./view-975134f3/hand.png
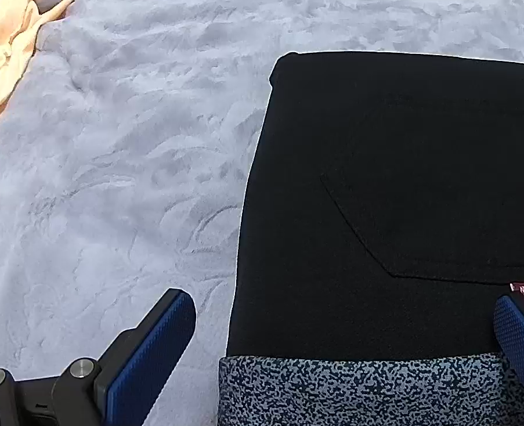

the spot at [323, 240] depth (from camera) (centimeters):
13.5
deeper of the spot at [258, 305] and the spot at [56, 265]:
spot at [56, 265]
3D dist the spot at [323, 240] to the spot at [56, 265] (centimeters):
17.6
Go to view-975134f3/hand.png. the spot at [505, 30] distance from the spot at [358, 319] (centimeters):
31.3
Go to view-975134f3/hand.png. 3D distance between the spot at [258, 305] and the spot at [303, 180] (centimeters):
5.6
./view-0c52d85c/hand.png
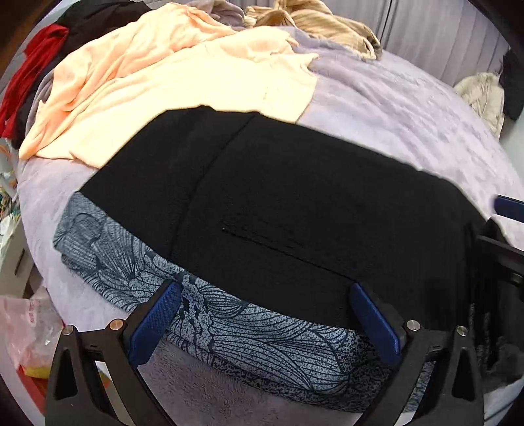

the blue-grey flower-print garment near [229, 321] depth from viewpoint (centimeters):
9.1
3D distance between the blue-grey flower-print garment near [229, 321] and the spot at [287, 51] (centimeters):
52.8
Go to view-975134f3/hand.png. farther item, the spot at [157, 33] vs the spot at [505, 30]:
spot at [157, 33]
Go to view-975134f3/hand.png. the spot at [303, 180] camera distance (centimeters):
15.2
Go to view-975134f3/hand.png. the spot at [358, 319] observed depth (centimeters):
11.5
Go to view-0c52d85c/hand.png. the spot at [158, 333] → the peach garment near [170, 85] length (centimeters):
32.1
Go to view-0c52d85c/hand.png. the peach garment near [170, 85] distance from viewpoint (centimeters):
23.2
